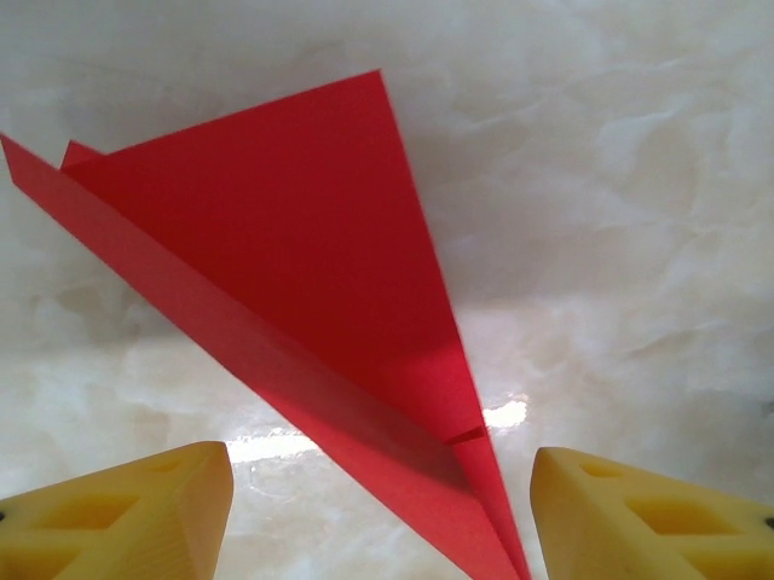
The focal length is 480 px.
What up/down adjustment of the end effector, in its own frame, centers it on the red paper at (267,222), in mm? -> up by 36 millimetres
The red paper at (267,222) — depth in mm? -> about 117 millimetres
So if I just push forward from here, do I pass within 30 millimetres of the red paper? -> no
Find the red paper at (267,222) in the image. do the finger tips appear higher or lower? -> lower
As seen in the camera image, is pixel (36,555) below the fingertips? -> yes
